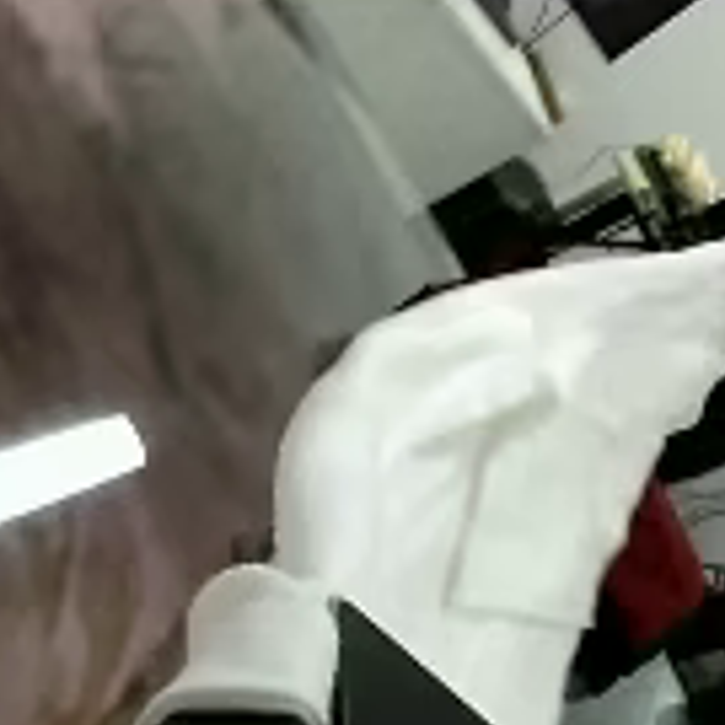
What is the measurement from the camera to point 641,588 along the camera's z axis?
105.1 centimetres

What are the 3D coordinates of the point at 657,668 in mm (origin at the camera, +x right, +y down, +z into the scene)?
(286, 297, 1242)

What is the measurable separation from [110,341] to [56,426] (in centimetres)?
9.2

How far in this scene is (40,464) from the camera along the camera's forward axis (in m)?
0.57

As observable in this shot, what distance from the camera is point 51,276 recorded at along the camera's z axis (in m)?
0.66

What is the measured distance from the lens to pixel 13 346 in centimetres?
60.4

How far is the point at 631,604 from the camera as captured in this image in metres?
1.05

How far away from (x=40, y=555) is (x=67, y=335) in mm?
144

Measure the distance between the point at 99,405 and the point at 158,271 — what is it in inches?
5.84

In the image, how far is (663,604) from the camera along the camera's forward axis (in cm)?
105.1

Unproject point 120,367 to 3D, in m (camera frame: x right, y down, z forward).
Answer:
(-0.127, 0.003, 0.676)

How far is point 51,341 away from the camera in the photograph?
63.3 centimetres

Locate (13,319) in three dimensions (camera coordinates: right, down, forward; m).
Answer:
(-0.167, -0.021, 0.616)

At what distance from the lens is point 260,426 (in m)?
0.78

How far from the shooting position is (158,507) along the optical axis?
0.64m
